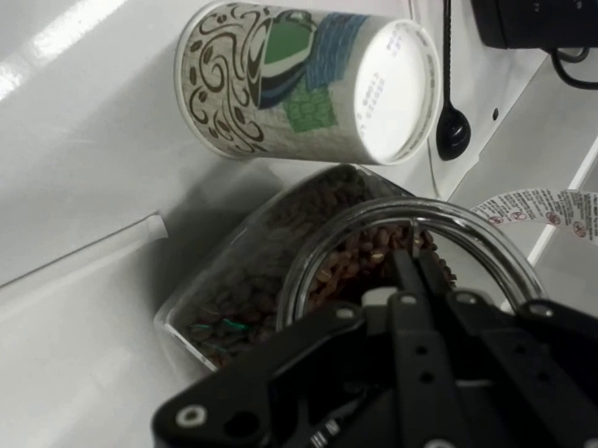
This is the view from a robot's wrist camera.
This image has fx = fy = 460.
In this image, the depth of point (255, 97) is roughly 21.2 centimetres.
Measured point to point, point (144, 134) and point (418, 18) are 23.9 centimetres apart.
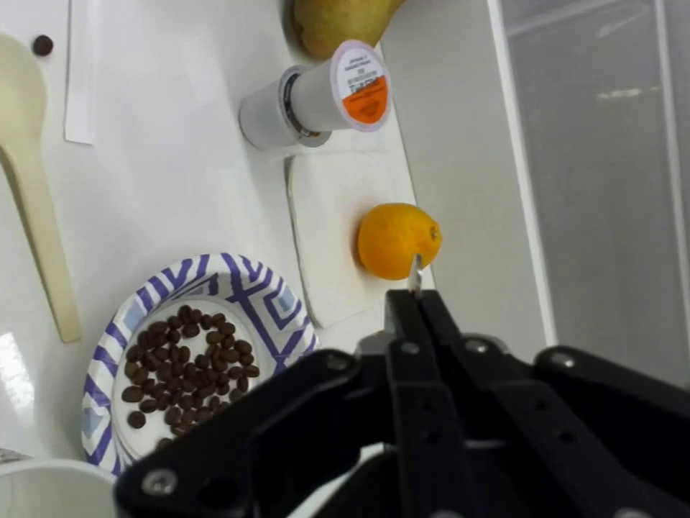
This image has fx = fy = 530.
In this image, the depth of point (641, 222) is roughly 42.3 centimetres.
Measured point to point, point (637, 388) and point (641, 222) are 35.8 centimetres apart.
